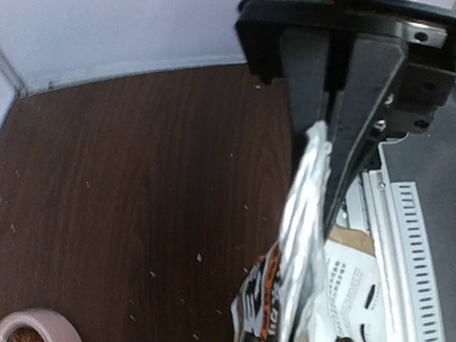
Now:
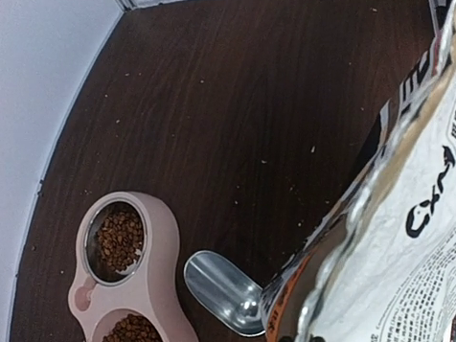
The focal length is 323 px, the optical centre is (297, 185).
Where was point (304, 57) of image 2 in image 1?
[185, 152]
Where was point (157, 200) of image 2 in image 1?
[60, 320]
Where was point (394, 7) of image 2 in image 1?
[278, 80]
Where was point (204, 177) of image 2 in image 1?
[99, 292]
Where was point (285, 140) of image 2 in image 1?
[171, 249]
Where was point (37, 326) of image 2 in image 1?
out of view
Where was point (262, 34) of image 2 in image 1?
[143, 126]
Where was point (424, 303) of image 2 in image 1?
out of view
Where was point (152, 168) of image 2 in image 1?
[50, 281]
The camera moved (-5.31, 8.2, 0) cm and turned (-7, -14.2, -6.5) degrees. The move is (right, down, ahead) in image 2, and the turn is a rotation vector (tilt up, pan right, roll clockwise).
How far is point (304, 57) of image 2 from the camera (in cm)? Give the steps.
Match in image 1: (185, 152)
Lens distortion: too large to triangulate
Depth by eye ~ 49.5 cm
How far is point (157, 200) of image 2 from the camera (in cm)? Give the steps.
Match in image 1: (60, 320)
Lens distortion: too large to triangulate
Depth by eye ~ 42.8 cm
